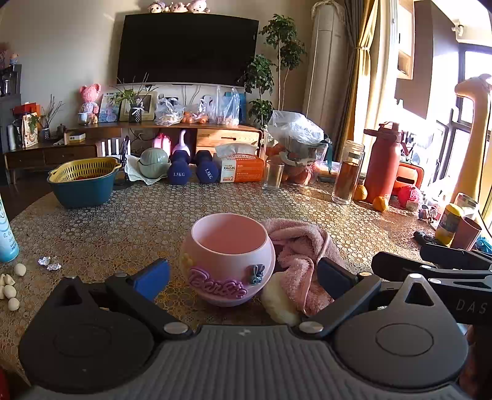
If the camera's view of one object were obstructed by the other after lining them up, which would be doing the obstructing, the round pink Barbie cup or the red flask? the round pink Barbie cup
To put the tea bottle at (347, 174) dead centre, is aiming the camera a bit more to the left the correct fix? no
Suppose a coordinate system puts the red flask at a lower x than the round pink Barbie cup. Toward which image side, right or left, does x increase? left
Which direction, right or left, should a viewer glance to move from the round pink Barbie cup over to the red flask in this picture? right
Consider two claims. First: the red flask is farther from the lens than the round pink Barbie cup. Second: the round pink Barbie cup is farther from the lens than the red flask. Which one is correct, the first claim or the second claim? the first claim
